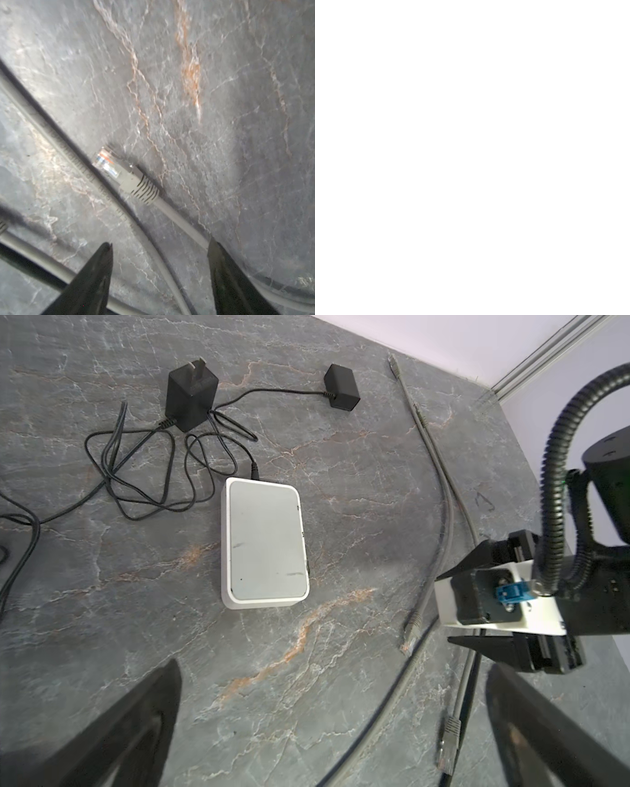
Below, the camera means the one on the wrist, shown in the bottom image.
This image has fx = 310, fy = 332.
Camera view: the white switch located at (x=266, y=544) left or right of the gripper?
left

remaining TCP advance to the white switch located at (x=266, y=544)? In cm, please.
16 centimeters

